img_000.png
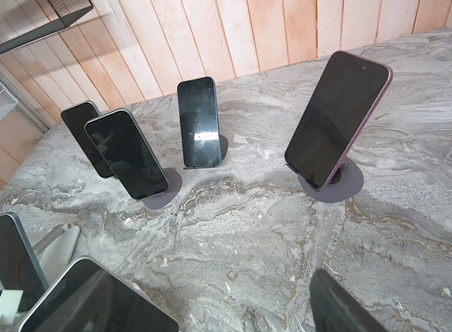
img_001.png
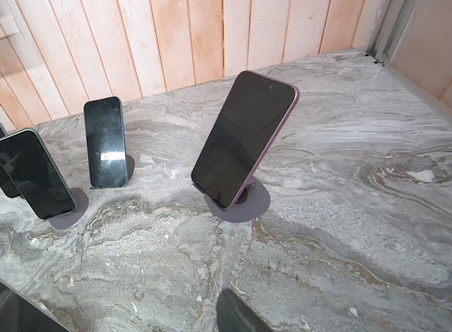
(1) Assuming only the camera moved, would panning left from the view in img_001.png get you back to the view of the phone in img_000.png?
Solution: yes
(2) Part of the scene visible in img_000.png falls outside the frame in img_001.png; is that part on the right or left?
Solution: left
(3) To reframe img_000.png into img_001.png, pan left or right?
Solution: right
